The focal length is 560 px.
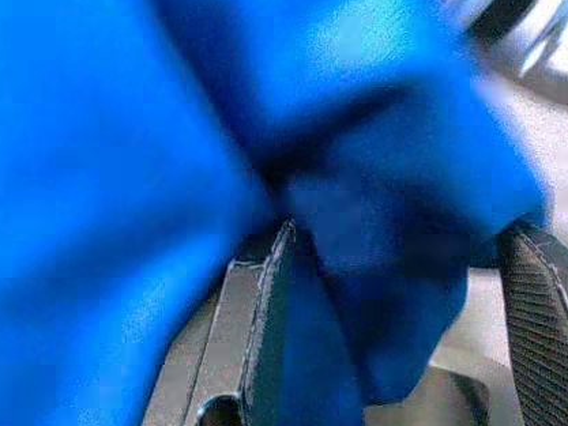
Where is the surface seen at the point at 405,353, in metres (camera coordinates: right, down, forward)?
(0.026, 0.030, 0.121)

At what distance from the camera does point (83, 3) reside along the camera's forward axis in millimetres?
71

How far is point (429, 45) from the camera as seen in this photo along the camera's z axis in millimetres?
75

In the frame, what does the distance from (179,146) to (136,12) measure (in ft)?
0.06

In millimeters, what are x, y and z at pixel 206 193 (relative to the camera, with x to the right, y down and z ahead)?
(-11, -3, 83)

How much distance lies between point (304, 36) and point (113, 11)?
0.084 ft

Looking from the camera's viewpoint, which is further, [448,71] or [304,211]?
[304,211]

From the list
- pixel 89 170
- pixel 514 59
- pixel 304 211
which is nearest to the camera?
pixel 89 170

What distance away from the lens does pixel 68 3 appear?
0.230 feet

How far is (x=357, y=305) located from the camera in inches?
4.36

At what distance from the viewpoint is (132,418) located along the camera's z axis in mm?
70

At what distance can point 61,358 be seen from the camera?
79 millimetres

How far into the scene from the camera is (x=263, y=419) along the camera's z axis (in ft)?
0.25

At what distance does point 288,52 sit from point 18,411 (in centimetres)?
6.0

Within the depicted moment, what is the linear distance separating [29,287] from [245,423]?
33mm

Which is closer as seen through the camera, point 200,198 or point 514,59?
point 200,198

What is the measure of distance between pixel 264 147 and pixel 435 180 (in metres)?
0.03

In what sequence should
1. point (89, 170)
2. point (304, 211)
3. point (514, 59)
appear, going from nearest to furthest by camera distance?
1. point (89, 170)
2. point (304, 211)
3. point (514, 59)

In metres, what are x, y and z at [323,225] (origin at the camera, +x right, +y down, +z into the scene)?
(0.007, 0.002, 0.099)

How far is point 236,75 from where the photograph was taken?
0.08 meters

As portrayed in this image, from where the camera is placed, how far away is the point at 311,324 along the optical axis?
105 millimetres

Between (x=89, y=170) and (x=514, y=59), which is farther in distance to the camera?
(x=514, y=59)
